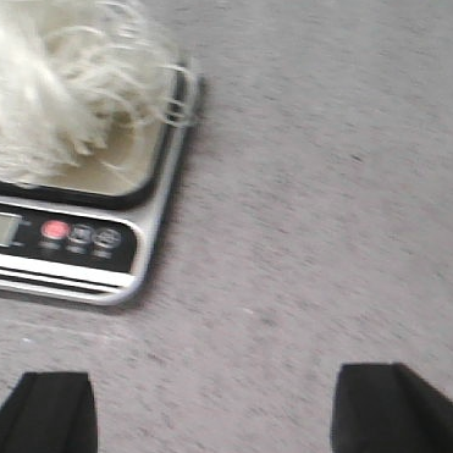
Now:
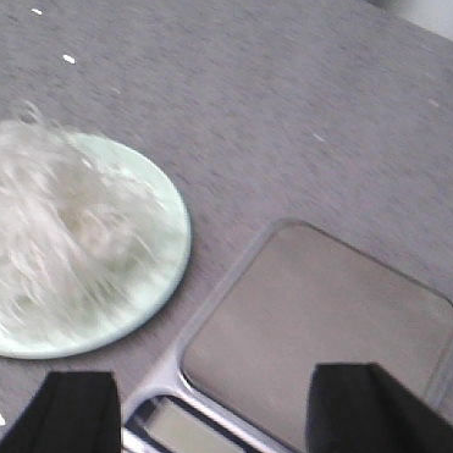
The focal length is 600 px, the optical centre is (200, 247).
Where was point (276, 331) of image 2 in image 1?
hidden
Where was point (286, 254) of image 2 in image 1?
hidden
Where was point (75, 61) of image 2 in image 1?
out of view
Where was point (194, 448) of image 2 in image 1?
out of view
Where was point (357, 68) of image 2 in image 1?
out of view
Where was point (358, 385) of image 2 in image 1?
on the gripper
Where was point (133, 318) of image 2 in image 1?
out of view
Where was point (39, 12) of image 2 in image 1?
out of view
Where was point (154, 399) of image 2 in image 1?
out of view
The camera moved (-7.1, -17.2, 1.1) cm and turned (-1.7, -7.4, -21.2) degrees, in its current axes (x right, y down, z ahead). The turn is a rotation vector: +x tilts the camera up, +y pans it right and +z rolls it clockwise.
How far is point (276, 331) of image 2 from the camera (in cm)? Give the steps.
Match in image 1: hidden, so can't triangulate
Depth by eye ~ 36.3 cm
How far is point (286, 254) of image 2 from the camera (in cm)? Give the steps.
Match in image 1: hidden, so can't triangulate
Depth by eye ~ 39.4 cm
